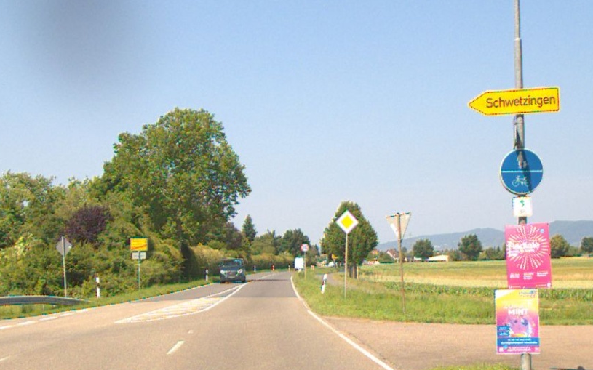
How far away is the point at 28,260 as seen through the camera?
7187 centimetres

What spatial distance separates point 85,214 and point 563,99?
65669 millimetres

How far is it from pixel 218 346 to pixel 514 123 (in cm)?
745

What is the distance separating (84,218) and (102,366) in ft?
208

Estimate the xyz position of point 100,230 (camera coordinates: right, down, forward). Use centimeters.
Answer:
(-1328, 295, 7956)

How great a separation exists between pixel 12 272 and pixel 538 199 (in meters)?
61.3

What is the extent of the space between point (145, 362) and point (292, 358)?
2283 mm

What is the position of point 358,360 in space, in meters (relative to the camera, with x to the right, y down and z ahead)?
(0.92, 2.49, 17.33)

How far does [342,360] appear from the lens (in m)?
17.4

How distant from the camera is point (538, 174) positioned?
16.1 metres

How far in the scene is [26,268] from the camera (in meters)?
70.8

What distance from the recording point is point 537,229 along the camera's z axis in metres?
16.1

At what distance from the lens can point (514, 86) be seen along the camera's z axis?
16.3m

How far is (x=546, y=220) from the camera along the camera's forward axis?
52.7 ft

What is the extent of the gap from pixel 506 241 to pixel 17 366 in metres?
7.64

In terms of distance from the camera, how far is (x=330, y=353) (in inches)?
743

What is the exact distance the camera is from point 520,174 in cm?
1640

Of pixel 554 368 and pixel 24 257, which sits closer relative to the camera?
pixel 554 368

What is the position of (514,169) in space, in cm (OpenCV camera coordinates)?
(299, -19, 1618)
